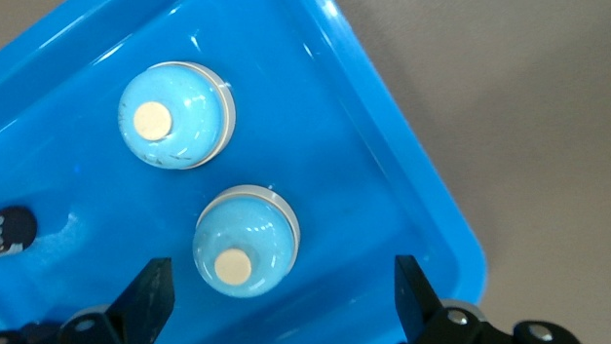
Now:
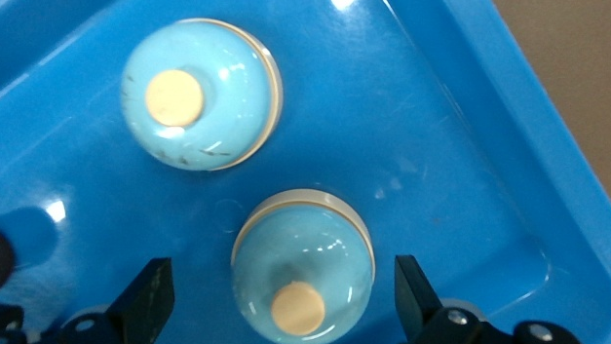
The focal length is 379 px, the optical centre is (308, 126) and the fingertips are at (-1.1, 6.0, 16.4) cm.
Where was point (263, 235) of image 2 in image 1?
[215, 217]
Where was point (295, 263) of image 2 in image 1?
[234, 236]
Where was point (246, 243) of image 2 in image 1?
[203, 222]
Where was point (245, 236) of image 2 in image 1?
[203, 217]
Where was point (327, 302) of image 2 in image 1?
[254, 263]
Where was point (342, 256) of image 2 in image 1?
[269, 232]
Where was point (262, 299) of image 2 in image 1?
[210, 260]
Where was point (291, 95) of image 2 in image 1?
[242, 115]
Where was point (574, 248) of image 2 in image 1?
[434, 234]
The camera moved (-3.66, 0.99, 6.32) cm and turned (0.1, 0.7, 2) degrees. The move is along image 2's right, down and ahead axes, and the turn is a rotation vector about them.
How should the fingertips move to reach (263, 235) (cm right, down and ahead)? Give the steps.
Same point in image 1: (215, 217)
Lens distortion: small
Without the rotation = (215, 217) rotated by (-0.1, -0.7, -2) degrees = (213, 221)
Shift in x = 213 - 263 = -50 px
Pixels from centre = 213 - 308 = -95 px
Depth = (focal length × move right - pixels from centre × move ahead) / shift = (379 × (-3.66) - (-95) × 6.32) / (-50) = (-1387.14 - (-600.4)) / (-50) = -786.74 / (-50) = 15.7 cm
Right of the camera = (x - centre x) × depth / focal length = (263 - 308) × 15.7 / 379 = -1.9 cm
Down from the camera = (y - centre y) × depth / focal length = (235 - 126) × 15.7 / 379 = 4.5 cm
Offset = (right, down, depth) - fingertips = (-1.9, 4.5, 15.7) - (-1.1, 6.0, 16.4) = (-0.8, -1.5, -0.7) cm
Would closing now pinch that exact spot? maybe
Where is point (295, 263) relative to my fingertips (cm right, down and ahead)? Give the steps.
Same point in image 1: (234, 236)
Lens distortion: small
Without the rotation = (234, 236) rotated by (-0.1, -0.7, -2) degrees = (233, 240)
Shift in x = 233 - 295 = -62 px
Pixels from centre = 233 - 308 = -75 px
Depth = (focal length × move right - pixels from centre × move ahead) / shift = (379 × (-3.66) - (-75) × 6.32) / (-62) = (-1387.14 - (-474)) / (-62) = -913.14 / (-62) = 14.7 cm
Right of the camera = (x - centre x) × depth / focal length = (295 - 308) × 14.7 / 379 = -0.5 cm
Down from the camera = (y - centre y) × depth / focal length = (263 - 126) × 14.7 / 379 = 5.3 cm
Offset = (right, down, depth) - fingertips = (-0.5, 5.3, 14.7) - (-1.1, 6.0, 16.4) = (0.6, -0.7, -1.7) cm
Would closing now pinch that exact spot? yes
